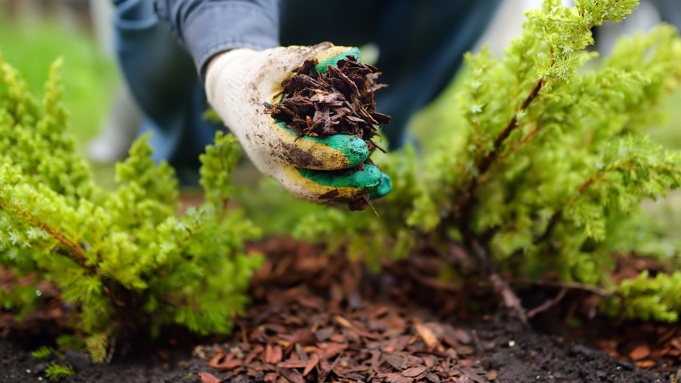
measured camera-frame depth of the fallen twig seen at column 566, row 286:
17.8 in
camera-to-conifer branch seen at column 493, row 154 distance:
16.9 in
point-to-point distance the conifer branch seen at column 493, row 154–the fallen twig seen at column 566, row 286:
5.7 in
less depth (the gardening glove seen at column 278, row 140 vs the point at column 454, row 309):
The gardening glove seen at column 278, row 140
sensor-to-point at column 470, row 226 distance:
19.9 in
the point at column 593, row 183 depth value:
16.4 in
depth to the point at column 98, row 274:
15.1 in
